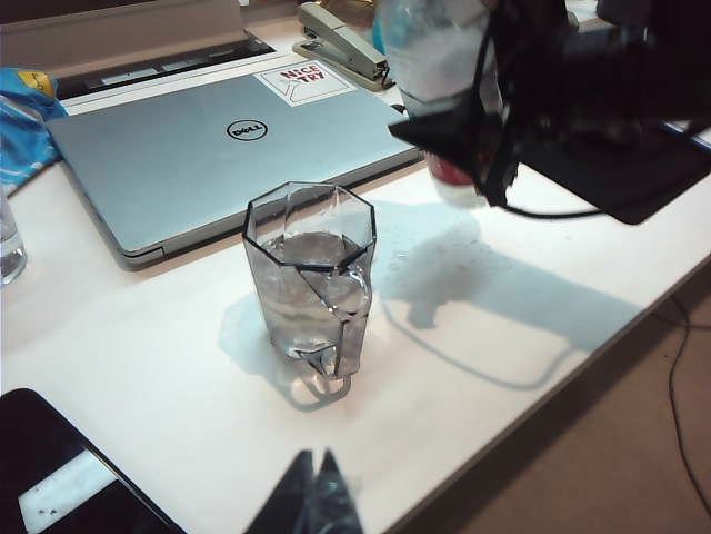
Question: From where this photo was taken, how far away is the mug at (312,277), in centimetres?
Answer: about 26.9 centimetres

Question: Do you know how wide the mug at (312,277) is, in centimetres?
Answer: about 7.1 centimetres

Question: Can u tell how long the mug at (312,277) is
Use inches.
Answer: about 5.0 inches

